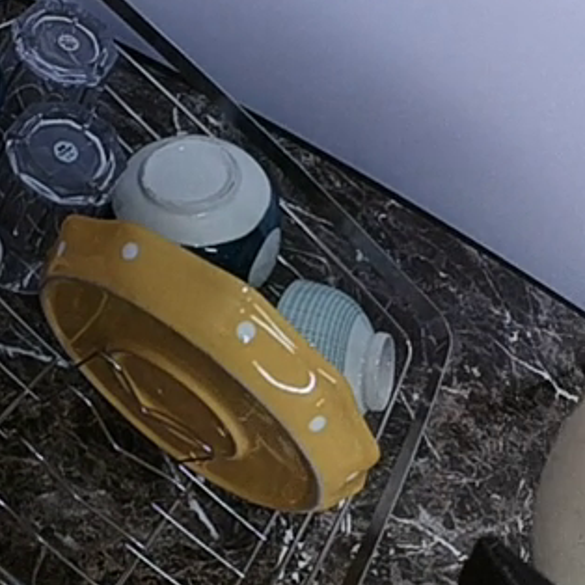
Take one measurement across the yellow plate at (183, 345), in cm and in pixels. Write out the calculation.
Real span ≈ 17.1 cm
Edge pixels: (64, 227), (338, 501)
Apparent span = sqrt((338 - 64)^2 + (501 - 227)^2) = 387 px
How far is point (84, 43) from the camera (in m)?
0.372
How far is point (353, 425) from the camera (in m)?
0.240
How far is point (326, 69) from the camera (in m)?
0.586
